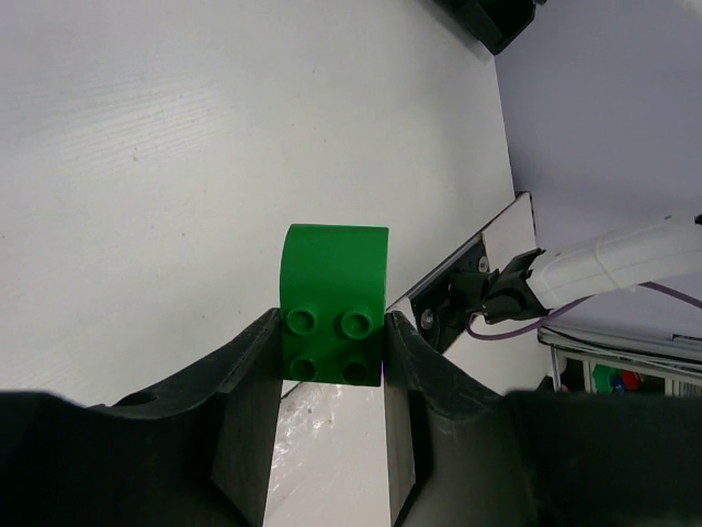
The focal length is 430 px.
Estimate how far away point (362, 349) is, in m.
0.129
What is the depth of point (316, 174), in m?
0.447
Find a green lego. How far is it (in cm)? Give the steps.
Position in the image: (335, 266)
Opposite edges: (328, 382), (335, 226)
Apparent size = sqrt((335 - 328)^2 + (382 - 226)^2) = 156 px
Real size ≈ 4.8 cm
Distance from the camera = focal length * real size / apparent size = 430 * 4.8 / 156 = 13.2 cm
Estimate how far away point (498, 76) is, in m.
0.735
